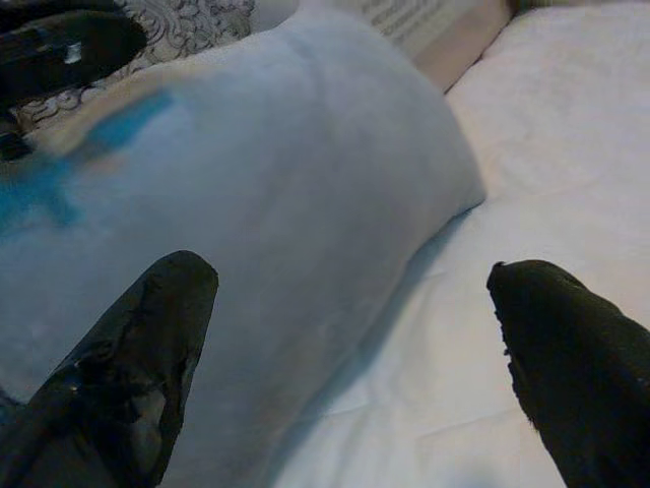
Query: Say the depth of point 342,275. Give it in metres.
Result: 0.251 m
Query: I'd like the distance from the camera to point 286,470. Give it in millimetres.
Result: 253 mm
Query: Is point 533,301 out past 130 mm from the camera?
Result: no
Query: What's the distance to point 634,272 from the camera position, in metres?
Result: 0.307 m
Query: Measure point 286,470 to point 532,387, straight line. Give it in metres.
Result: 0.213 m
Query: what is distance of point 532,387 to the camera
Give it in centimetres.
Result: 8.3 cm
